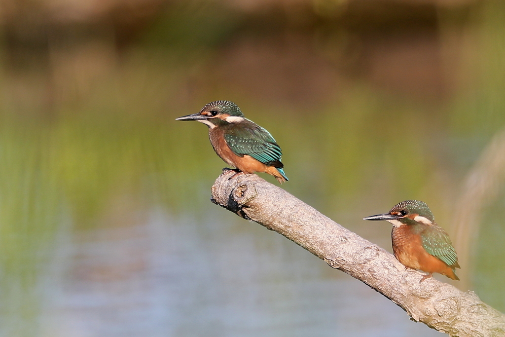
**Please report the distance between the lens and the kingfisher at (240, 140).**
About 107.5 cm.

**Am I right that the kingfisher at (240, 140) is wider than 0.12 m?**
No

